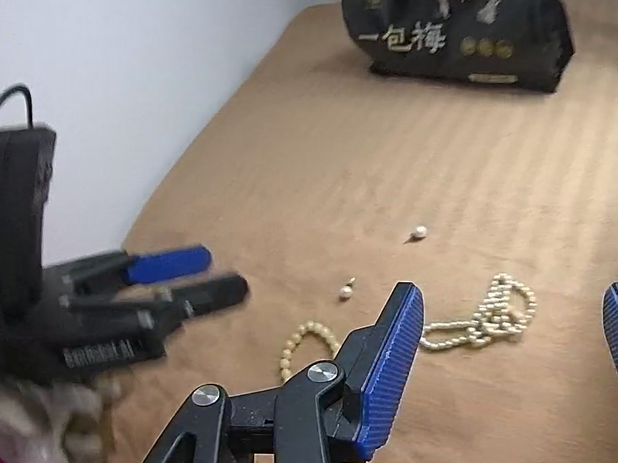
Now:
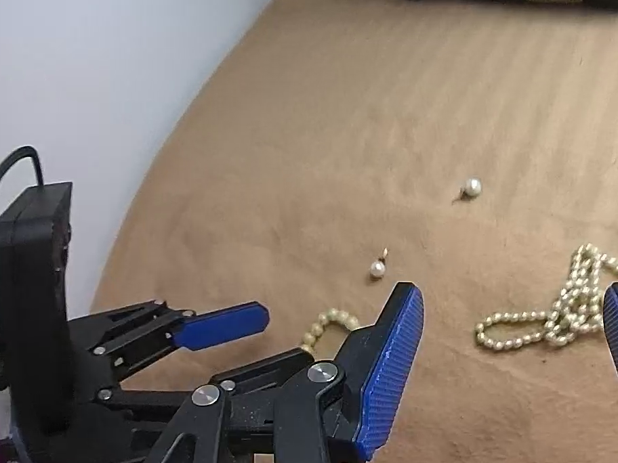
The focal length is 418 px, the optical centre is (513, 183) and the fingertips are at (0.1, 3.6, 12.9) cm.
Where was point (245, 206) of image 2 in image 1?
[233, 242]
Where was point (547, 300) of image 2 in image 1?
[470, 313]
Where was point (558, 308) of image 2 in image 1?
[478, 318]
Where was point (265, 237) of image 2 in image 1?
[250, 267]
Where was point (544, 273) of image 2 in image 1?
[469, 294]
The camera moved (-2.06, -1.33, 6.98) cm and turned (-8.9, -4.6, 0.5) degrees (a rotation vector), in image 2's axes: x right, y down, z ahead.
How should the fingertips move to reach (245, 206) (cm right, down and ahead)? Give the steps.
In image 1: (233, 242)
Lens distortion: too large to triangulate
Estimated depth: about 27.7 cm
Right of the camera: about -20.9 cm
Down from the camera: about 1.7 cm
From the fingertips = (right, down, depth) - fingertips = (-20.9, 1.7, 27.7) - (0.1, 3.6, 12.9) = (-21.0, -1.9, 14.8) cm
Between the fingers? no
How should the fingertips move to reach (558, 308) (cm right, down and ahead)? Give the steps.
In image 1: (478, 318)
Lens distortion: small
Without the rotation = (478, 318) rotated by (8.9, 4.6, -0.5) degrees = (513, 249)
Shift in y = 249 - 308 = -59 px
Pixels from centre = 249 - 183 = 66 px
Depth = (focal length * move down - pixels from centre * move ahead) / shift = (418 * (-1.33) - 66 * 6.98) / (-59) = (-555.94 - 460.68) / (-59) = -1016.62 / (-59) = 17.2 cm
Right of the camera = (x - centre x) * depth / focal length = (558 - 513) * 17.2 / 418 = 1.9 cm
Down from the camera = (y - centre y) * depth / focal length = (308 - 183) * 17.2 / 418 = 5.1 cm
From the fingertips = (right, down, depth) - fingertips = (1.9, 5.1, 17.2) - (0.1, 3.6, 12.9) = (1.8, 1.5, 4.3) cm
Between the fingers? no
